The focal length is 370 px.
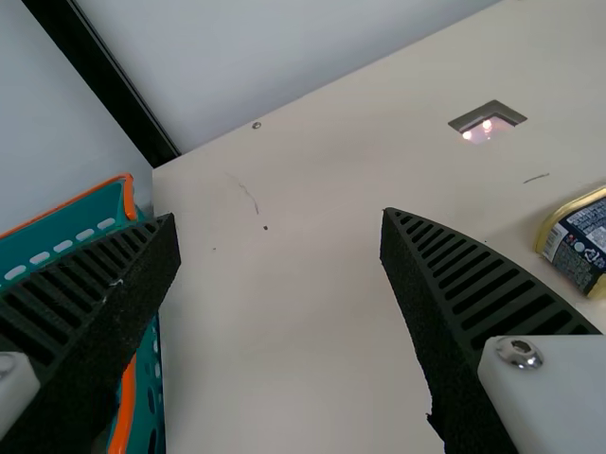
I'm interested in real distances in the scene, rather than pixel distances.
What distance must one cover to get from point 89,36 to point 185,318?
34.7 cm

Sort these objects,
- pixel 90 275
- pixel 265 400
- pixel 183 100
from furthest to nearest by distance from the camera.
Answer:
pixel 183 100, pixel 265 400, pixel 90 275

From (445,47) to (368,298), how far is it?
1.352 feet

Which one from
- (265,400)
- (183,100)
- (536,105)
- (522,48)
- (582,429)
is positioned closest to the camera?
(582,429)

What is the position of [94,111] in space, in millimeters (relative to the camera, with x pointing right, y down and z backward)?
(-296, -156, -518)

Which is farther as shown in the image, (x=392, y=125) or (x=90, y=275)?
(x=392, y=125)

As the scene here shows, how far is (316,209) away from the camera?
389 millimetres

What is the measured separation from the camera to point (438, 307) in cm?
8.6

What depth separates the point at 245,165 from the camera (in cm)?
48.1

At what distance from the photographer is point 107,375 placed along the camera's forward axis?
0.088 m

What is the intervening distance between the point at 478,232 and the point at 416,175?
9.4 cm

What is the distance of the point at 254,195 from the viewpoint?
435 mm

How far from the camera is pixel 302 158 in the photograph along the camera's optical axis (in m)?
0.454

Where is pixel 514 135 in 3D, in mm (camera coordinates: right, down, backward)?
(215, -87, -372)

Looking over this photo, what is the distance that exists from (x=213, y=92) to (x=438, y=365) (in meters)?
0.546

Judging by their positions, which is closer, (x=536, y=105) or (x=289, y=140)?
(x=536, y=105)

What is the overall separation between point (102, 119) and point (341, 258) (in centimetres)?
41.8

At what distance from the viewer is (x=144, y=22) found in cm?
47.0

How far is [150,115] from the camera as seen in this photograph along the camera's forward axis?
1.695ft

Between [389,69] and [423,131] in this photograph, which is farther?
[389,69]

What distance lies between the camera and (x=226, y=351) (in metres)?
0.311

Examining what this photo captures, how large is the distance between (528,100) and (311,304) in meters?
0.324

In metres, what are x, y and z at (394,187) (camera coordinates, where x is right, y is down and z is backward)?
(0.092, -0.034, -0.376)
